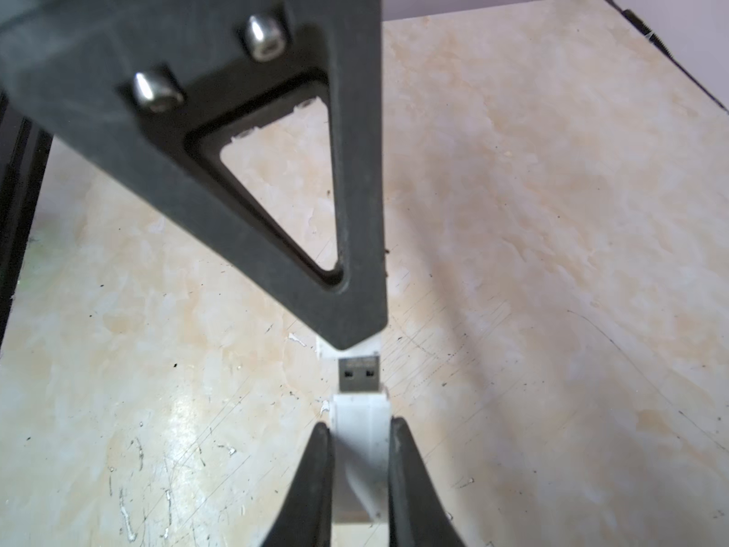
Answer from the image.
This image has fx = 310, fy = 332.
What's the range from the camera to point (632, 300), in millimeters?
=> 247 mm
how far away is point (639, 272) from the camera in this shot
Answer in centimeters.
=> 25.7 cm
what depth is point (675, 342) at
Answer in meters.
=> 0.235 m
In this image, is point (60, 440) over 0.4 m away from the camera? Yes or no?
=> no
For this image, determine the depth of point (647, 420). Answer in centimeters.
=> 21.3 cm
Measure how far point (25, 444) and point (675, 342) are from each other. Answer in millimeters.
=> 449 mm
